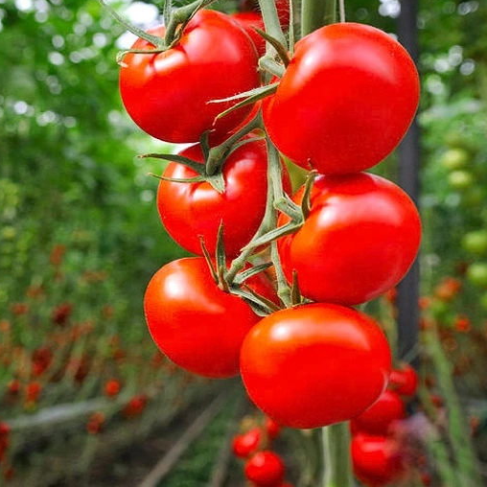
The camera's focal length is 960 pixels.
Q1. Quick check: how far is the tomato at (x=343, y=100) from the tomato cluster at (x=269, y=230)?
A: 7.5 centimetres
B: 13.4 centimetres
C: 4.2 centimetres
A1. A

Q2. Give me the range from the camera to the tomato at (x=343, y=100).
A: 83.8 centimetres
B: 13.9 centimetres
C: 25.3 centimetres
D: 46.0 centimetres
A2. D

Q3. How far off is the spot at (x=322, y=287) from whoever took this picture?
A: 126.4 centimetres
B: 77.2 centimetres
C: 47.1 centimetres
A3. C

Q4. How far do you reckon the spot at (x=301, y=332) is from the spot at (x=322, y=287)?
A4. 2.6 centimetres

Q5. Estimate how far from the lens the tomato cluster at (x=269, y=230) is.
A: 75.3 centimetres
B: 48.1 centimetres
A5. B

Q6. Give me the direct distance from the spot at (x=183, y=36) to the spot at (x=244, y=81).
A: 12.3 centimetres
B: 8.4 centimetres
C: 3.9 centimetres
D: 5.8 centimetres
A6. C

Q7. Estimate the camera's range to the spot at (x=183, y=36).
A: 50.0 centimetres
B: 31.4 centimetres
A7. A

